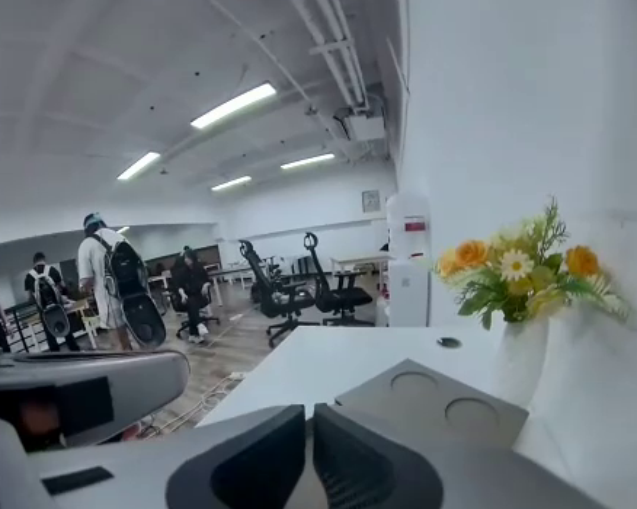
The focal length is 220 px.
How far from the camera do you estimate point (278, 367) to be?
0.495 meters

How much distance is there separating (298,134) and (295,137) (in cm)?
12.1

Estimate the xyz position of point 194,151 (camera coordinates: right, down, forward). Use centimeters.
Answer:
(-241.9, -212.4, 397.2)

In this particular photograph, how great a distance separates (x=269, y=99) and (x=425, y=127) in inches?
108.79

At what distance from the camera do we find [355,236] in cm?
543.6

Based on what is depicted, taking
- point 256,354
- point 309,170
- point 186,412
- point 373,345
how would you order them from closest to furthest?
1. point 373,345
2. point 186,412
3. point 256,354
4. point 309,170

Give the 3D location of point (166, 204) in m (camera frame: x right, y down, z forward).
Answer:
(-3.618, -1.337, 4.727)

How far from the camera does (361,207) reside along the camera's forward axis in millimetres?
5358

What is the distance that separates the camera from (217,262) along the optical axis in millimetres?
5523

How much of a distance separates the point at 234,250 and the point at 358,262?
396.8cm

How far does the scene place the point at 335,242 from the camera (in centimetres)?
551.9

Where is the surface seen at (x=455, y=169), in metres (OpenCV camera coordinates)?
(0.530, -0.348, 0.786)

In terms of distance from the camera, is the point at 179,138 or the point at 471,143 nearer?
the point at 471,143

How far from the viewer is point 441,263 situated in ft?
0.889

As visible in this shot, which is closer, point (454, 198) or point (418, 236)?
point (454, 198)

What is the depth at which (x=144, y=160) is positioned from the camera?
3.097 metres

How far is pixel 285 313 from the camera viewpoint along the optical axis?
89.52 inches

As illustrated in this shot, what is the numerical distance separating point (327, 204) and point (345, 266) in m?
2.711

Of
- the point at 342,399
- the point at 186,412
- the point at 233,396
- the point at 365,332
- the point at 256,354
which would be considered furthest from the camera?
the point at 256,354

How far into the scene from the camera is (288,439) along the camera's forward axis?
7.4cm

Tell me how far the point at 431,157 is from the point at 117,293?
2271mm

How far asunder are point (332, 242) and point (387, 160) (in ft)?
7.840
